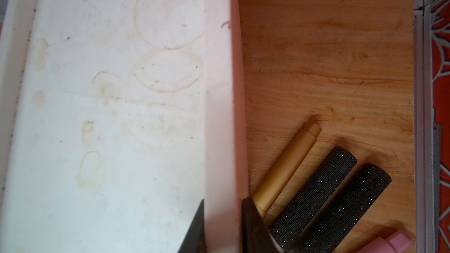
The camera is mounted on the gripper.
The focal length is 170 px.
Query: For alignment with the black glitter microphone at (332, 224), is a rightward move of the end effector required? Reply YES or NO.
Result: YES.
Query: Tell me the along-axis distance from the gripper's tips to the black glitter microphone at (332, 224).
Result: 115 mm.
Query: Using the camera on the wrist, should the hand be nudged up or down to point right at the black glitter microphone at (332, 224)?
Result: Down.
